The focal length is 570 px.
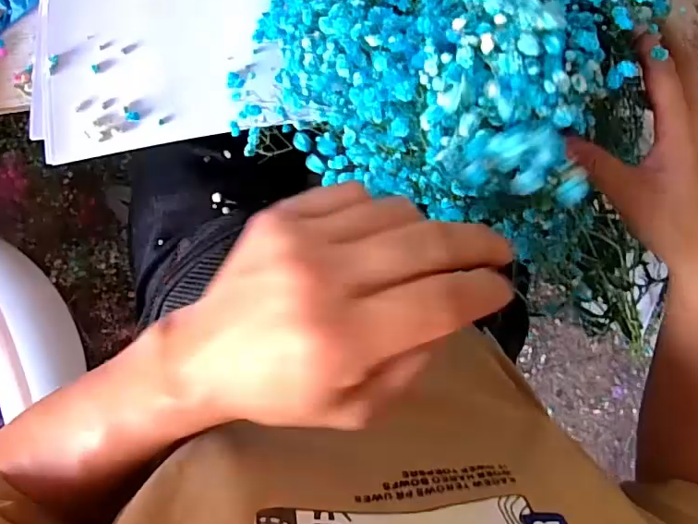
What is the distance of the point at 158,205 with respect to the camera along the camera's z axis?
533mm

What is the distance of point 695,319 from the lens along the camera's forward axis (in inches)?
12.25

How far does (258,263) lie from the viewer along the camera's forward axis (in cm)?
22.4

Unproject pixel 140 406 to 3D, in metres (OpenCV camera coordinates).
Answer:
(-0.097, 0.067, 0.246)

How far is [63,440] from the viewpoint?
10.54 inches

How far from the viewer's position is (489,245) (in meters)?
0.231

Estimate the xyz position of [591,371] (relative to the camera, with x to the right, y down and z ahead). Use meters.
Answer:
(0.560, 0.251, 1.214)

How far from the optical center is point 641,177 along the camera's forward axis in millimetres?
301

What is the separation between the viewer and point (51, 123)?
0.420m

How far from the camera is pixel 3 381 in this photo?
458 millimetres

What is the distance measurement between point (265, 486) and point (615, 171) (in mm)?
257

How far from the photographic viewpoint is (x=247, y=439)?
272 mm

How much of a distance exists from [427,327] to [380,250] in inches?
1.27

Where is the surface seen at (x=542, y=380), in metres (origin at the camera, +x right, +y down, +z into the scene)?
(0.423, 0.258, 1.175)

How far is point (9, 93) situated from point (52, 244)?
1.792 feet
